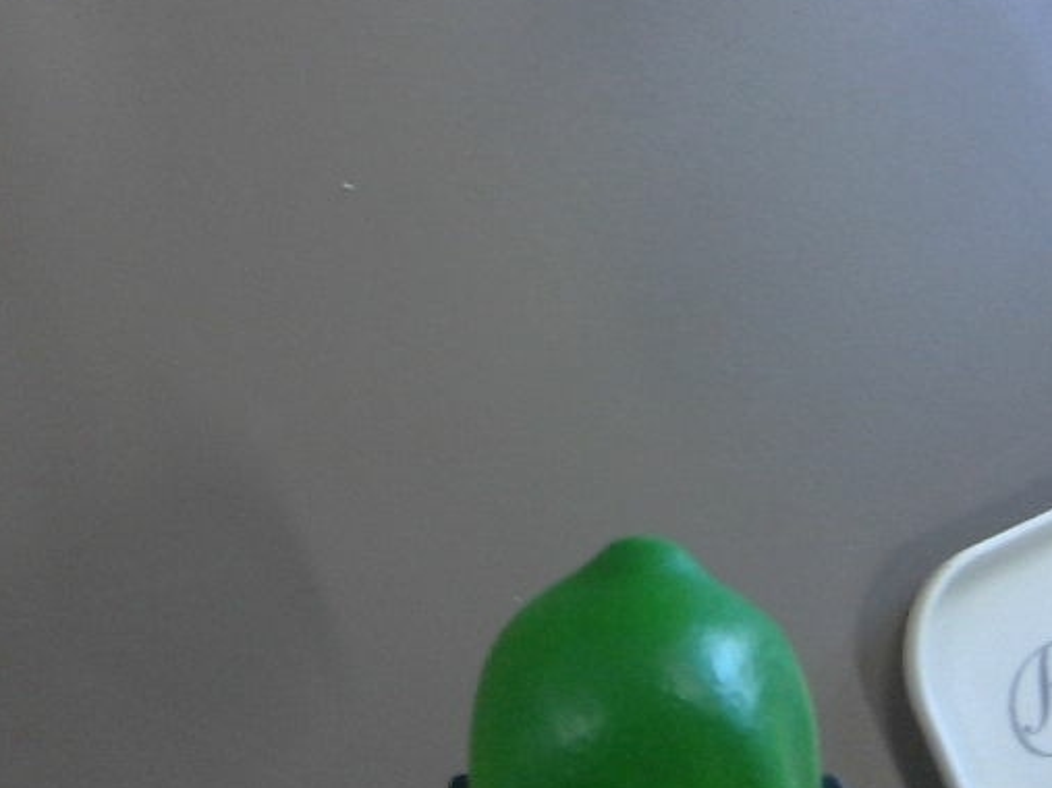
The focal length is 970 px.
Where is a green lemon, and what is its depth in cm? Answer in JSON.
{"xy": [640, 683], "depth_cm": 12.5}
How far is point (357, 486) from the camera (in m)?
0.26
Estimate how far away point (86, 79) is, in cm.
28.6
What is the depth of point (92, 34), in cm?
29.1
